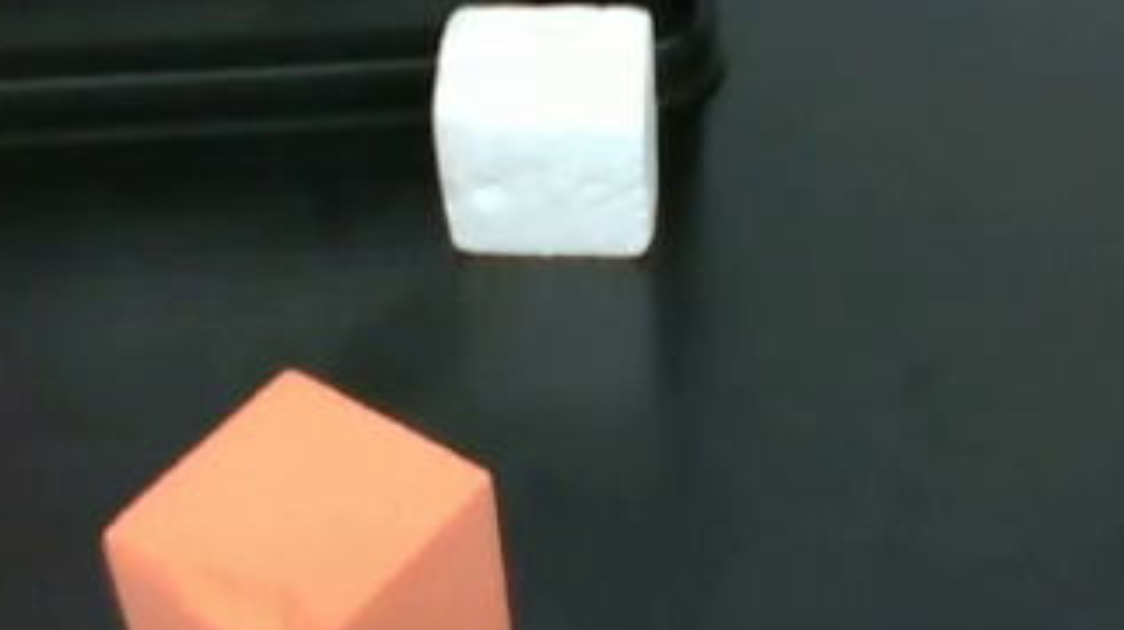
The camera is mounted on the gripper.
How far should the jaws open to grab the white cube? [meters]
0.038 meters
